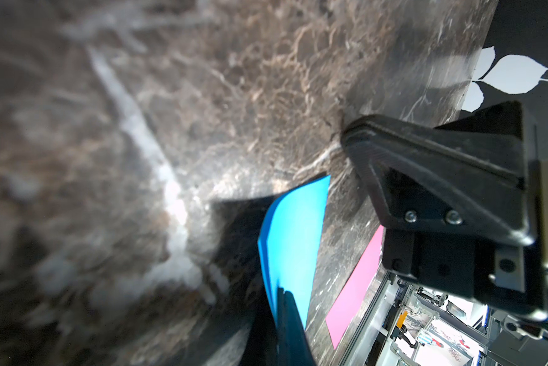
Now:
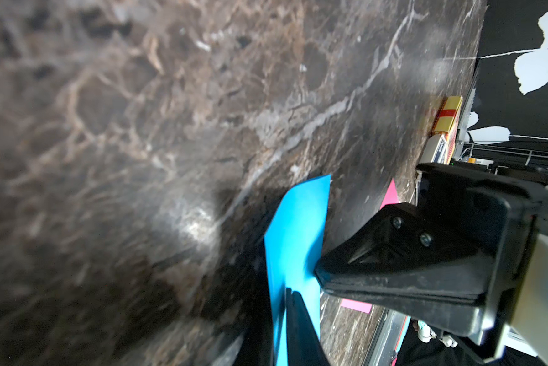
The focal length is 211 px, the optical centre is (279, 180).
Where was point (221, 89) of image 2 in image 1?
[342, 76]
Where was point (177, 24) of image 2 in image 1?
[344, 26]
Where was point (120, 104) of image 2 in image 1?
[310, 52]
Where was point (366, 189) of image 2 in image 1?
[370, 213]
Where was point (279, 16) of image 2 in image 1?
[376, 52]
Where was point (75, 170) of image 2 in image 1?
[282, 75]
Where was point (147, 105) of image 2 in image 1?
[317, 61]
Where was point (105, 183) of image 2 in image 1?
[286, 93]
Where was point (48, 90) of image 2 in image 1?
[295, 24]
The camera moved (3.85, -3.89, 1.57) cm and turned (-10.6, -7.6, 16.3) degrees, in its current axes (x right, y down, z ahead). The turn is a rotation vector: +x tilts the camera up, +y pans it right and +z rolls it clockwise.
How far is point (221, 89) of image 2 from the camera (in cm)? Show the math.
In image 1: (342, 76)
Lens distortion: small, but non-square pixels can throw off triangulation
Estimated depth: about 5.9 cm
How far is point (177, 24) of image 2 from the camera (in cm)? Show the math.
In image 1: (344, 26)
Lens distortion: small, but non-square pixels can throw off triangulation
Estimated depth: about 4.8 cm
